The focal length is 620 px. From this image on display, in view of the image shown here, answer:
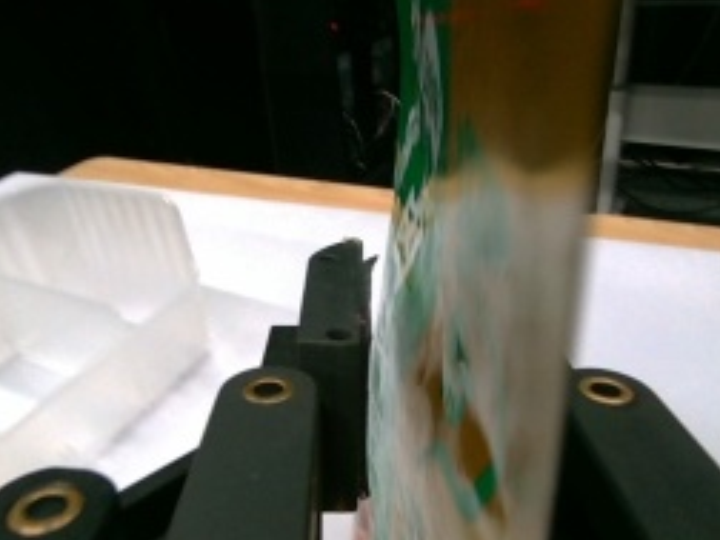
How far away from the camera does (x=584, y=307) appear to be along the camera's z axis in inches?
14.16

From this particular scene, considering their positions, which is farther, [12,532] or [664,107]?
[664,107]

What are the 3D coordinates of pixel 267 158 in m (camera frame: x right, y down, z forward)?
(-0.256, -0.306, 1.705)

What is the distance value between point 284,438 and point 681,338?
1.035 feet

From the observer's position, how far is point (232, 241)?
1.568 ft

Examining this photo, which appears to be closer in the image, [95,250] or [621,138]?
[95,250]

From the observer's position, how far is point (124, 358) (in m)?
0.298

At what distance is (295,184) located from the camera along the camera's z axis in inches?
22.95

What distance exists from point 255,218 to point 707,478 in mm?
470

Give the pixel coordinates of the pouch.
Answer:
[472,330]

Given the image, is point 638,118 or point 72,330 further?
point 638,118

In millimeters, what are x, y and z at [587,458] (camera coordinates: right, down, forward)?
(23, 19, 63)

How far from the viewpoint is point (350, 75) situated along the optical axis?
6.027ft

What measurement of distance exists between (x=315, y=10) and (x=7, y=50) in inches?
27.77

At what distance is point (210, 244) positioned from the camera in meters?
0.479

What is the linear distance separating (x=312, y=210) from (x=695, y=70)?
1.301m

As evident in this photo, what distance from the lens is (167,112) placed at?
1627mm

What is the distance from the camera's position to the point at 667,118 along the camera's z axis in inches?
59.72
